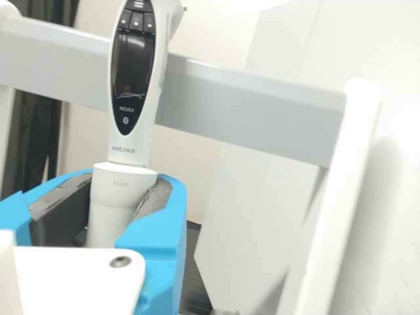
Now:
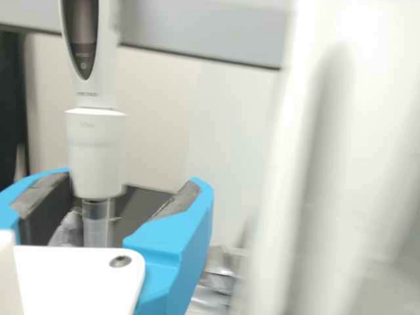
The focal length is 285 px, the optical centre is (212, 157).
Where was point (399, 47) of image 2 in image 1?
out of view
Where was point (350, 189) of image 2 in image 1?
[383, 297]
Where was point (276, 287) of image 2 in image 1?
out of view
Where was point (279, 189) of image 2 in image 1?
[309, 295]
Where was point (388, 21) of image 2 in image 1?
out of view
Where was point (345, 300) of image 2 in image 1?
out of view
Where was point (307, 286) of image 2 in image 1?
out of view
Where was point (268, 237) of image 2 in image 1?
out of view
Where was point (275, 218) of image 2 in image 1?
out of view
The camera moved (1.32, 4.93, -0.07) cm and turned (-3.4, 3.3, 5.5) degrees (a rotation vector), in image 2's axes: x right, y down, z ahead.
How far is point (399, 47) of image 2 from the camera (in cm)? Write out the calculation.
Same point in image 1: out of view, so can't triangulate
Depth by eye ≈ 18.1 cm
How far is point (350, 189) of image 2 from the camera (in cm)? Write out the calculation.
Same point in image 1: (383, 297)
Lens distortion: small
With the camera's turn undone = (383, 297) rotated by (3.4, -3.3, -5.5) degrees = (369, 257)
Disparity in y = 257 − 189 = 68 px
Pixels from centre = 257 − 157 = 100 px
Depth = (focal length × move down − pixels from centre × move ahead) / disparity = (285 × 4.93 − 100 × (-0.07)) / 68 = (1405.05 − (-7)) / 68 = 1412.05 / 68 = 20.8 cm
